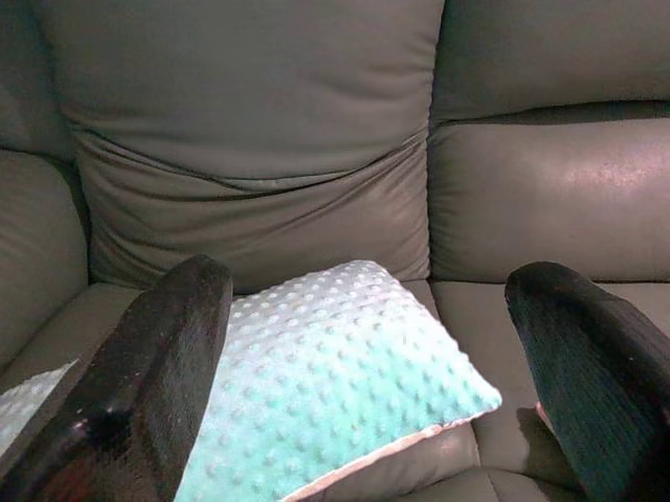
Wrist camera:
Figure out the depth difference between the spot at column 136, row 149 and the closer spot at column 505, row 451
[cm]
9.6
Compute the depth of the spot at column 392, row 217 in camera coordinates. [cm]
61.6
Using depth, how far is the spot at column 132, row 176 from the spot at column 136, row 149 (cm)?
3.7
